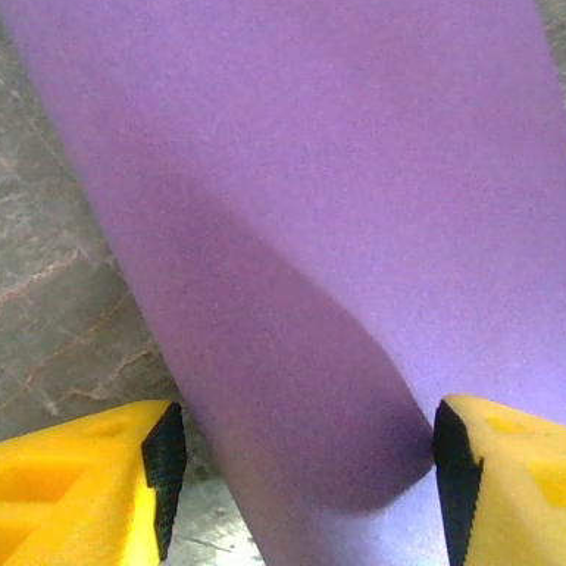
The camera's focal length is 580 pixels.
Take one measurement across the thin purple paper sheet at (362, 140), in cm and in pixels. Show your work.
Physical size ≈ 9.2 cm
Opposite edges: (114, 250), (550, 58)
Size in the image = √((550 - 114)² + (250 - 58)²) = 476 px
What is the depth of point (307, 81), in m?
0.101
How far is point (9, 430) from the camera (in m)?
0.097
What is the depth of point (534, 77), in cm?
11.5
